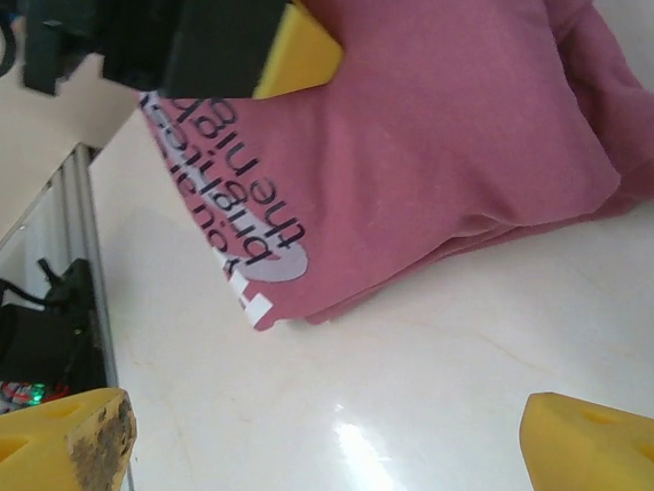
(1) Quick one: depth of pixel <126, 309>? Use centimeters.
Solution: 38.2
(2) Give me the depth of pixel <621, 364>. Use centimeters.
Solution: 16.9
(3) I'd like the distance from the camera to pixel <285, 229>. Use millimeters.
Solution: 206
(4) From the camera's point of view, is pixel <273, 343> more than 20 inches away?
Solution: No
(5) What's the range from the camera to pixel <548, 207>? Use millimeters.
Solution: 156
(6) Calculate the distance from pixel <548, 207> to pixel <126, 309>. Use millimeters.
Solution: 343
